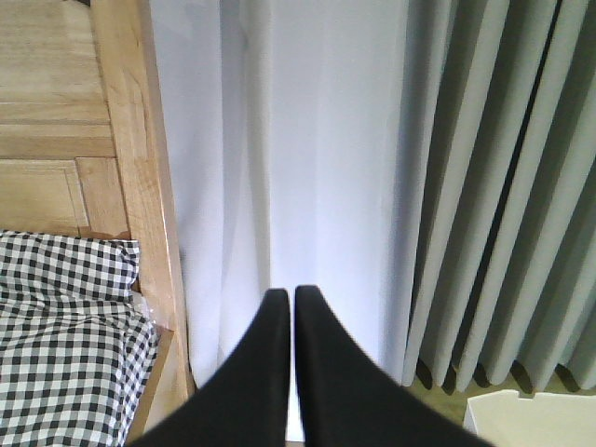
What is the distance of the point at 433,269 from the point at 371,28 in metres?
0.547

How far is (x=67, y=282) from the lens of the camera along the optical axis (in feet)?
2.411

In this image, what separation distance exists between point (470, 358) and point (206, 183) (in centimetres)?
78.6

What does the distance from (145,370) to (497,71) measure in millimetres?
823

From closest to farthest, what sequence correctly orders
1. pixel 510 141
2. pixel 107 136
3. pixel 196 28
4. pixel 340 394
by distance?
pixel 340 394, pixel 107 136, pixel 196 28, pixel 510 141

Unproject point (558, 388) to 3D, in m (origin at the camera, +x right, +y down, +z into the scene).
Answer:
(0.725, 0.499, 1.253)

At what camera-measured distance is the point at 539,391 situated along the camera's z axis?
1216mm

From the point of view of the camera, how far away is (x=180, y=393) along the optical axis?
91.4cm

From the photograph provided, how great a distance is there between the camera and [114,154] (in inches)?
28.01

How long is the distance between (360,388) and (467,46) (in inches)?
34.34

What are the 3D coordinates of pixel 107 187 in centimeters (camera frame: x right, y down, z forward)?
(-28.9, -2.5, 73.8)

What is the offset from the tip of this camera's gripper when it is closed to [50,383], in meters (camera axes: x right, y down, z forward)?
(-0.302, 0.197, 0.468)

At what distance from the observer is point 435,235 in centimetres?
98.2

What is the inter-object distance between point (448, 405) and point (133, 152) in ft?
3.313

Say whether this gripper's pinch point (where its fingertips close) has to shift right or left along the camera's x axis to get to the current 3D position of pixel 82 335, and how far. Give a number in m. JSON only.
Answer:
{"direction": "left", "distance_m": 0.285}

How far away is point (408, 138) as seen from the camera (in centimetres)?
89.9

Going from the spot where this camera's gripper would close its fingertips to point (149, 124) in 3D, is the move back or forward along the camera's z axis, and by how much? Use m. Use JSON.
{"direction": "forward", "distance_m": 0.567}

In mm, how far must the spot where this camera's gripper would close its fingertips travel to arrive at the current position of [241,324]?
831

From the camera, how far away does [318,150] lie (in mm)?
822

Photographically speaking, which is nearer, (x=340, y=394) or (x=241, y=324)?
(x=340, y=394)

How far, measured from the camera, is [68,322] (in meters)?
0.665

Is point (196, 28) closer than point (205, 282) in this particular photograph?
Yes

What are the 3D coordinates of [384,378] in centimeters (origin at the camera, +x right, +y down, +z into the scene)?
(1.6, 3.0, 7.8)

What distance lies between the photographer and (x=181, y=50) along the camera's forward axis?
77.9cm

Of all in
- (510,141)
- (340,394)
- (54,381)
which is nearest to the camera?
(340,394)

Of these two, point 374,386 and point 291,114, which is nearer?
point 374,386

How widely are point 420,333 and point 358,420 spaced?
3.734 ft
